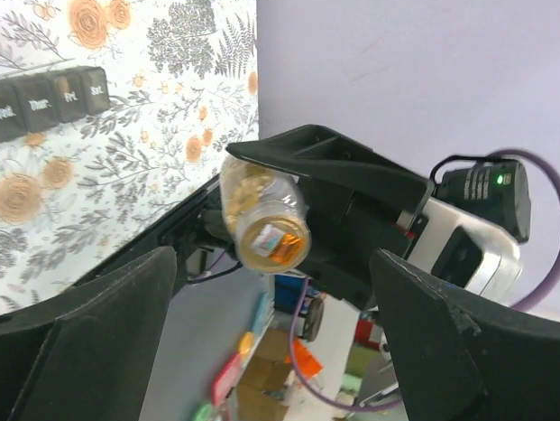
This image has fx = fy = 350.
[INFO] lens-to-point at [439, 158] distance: 66.7 cm
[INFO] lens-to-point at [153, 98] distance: 41.9 cm
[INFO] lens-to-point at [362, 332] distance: 273.1 cm
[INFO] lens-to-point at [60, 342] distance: 7.1 cm
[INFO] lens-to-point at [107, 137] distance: 36.7 cm
